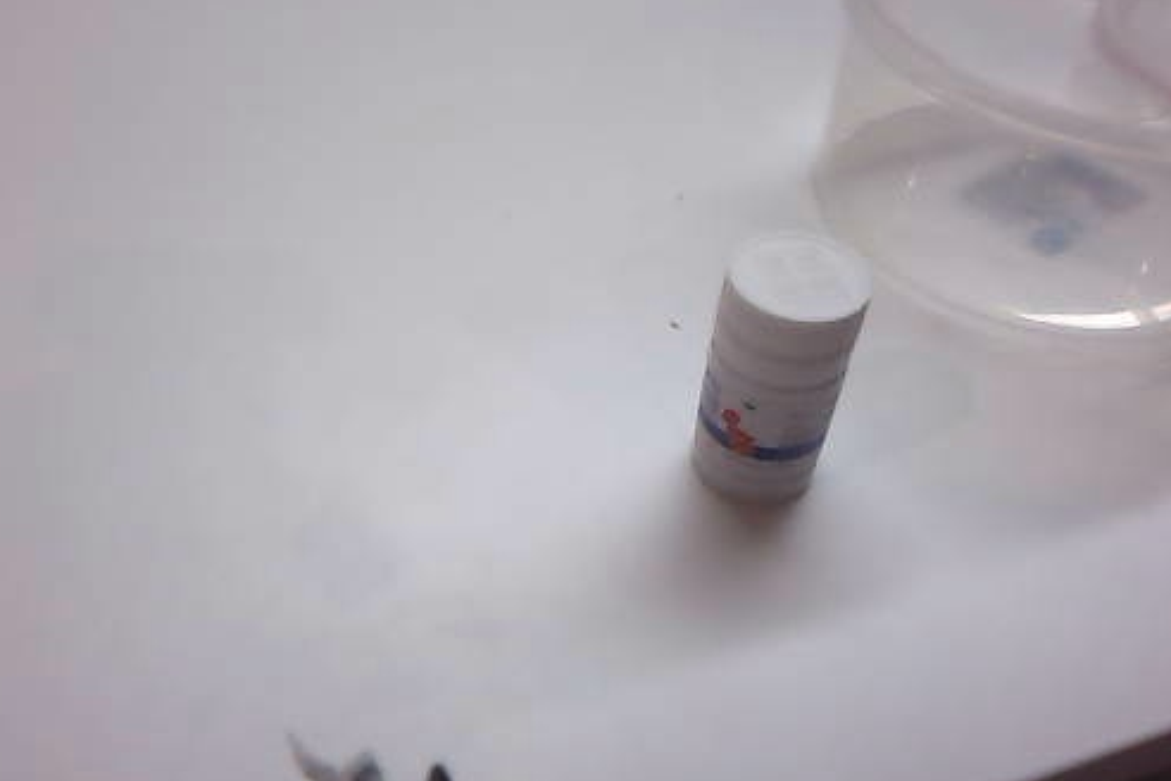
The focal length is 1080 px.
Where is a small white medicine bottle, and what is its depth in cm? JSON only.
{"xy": [779, 365], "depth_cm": 24.0}
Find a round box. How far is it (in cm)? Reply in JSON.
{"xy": [1038, 122], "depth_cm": 28.5}
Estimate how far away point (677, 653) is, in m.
0.242
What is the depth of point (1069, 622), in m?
0.251
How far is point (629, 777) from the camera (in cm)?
22.1
